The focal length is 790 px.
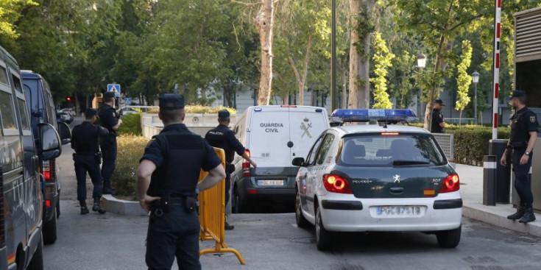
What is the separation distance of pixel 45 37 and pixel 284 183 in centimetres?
2473

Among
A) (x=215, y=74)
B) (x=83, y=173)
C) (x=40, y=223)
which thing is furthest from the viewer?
(x=215, y=74)

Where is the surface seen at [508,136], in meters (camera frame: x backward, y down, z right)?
(-24.73, 0.05, 7.47)

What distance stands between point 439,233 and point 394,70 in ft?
191

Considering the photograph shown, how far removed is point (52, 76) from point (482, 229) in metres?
50.0

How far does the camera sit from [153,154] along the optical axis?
534cm

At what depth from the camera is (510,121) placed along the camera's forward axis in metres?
11.0

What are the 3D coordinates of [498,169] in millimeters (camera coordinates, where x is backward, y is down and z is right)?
(-12703, 558, 3681)

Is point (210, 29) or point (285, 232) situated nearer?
point (285, 232)

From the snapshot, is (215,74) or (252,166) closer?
(252,166)

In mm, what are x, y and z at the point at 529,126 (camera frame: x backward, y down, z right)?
(-10562, -118, 3476)

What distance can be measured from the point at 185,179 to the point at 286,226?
6.16 metres

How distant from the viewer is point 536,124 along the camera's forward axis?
10.6 meters

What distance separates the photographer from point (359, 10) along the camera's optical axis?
80.6 ft

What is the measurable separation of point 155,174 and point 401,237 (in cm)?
562

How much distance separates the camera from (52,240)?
9.84 meters

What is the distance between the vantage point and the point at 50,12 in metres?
36.1

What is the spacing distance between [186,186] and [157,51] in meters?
49.2

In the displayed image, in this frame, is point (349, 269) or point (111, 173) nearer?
point (349, 269)

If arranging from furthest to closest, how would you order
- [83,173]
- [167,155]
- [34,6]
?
[34,6]
[83,173]
[167,155]

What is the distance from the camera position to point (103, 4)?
38.2 m

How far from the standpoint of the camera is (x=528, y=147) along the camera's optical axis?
10.5 meters

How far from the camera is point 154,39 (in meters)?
55.7
